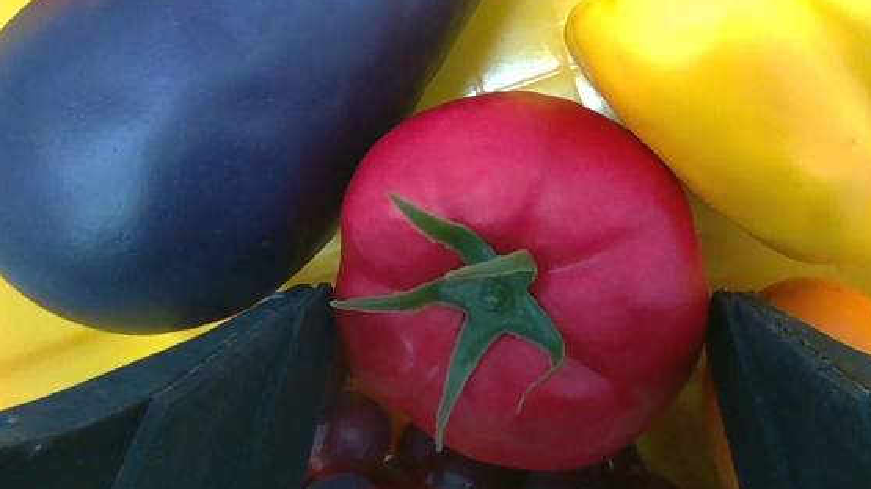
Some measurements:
Question: Imagine someone sliding the red toy tomato at <559, 198> over to the yellow pepper. Right or left, in the image?
Answer: right

Question: Assuming the gripper does not move, does the purple eggplant need to slide leftward to line up with it? Yes or no?
Answer: no

Question: Take the red toy tomato at <559, 198> as the reference point: in the frame, is the purple eggplant up or down from it?
Answer: up

Question: Relative to the photo, should the red toy tomato at <559, 198> be pushed down or up so it arrives at the yellow pepper?
Answer: up

